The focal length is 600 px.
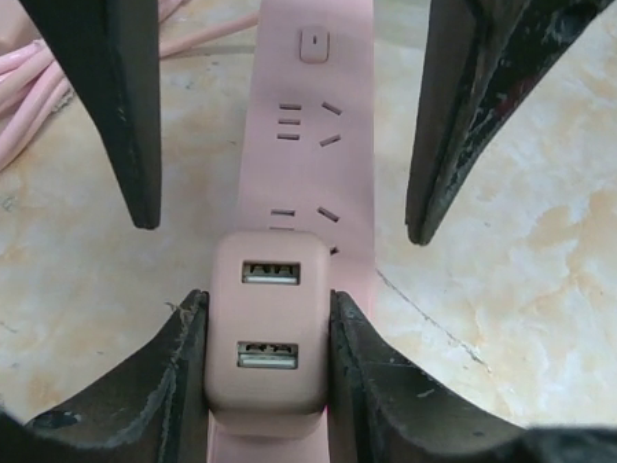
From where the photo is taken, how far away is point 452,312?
0.773 feet

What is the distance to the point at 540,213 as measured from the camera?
0.27 metres

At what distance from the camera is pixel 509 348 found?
0.753ft

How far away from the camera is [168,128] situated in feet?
0.90

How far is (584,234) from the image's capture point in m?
0.26

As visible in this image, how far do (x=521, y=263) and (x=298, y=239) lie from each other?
150mm

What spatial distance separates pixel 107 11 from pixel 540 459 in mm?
112

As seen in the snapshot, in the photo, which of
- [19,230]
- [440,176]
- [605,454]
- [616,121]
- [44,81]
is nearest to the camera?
[605,454]

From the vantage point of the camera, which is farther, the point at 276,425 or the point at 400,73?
the point at 400,73

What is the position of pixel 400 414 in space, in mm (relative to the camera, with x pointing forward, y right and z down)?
(76, 12, 23)

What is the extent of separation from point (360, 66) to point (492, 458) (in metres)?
0.19

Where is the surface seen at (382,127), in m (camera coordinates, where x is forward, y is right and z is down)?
(0.286, 0.035, -0.050)

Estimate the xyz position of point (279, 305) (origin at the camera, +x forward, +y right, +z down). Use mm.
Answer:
(124, -6, 15)

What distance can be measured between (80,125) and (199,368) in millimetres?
211

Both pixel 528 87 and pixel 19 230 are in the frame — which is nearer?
pixel 528 87

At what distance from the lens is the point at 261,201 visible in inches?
7.30

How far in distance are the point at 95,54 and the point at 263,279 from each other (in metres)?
0.06

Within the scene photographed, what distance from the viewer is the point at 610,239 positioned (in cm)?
26.1

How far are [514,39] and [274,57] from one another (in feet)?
0.36

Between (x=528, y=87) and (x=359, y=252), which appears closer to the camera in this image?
(x=528, y=87)

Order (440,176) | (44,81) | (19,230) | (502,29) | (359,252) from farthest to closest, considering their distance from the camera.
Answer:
(44,81), (19,230), (359,252), (440,176), (502,29)

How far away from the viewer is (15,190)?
0.25 metres

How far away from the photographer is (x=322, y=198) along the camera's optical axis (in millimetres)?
188
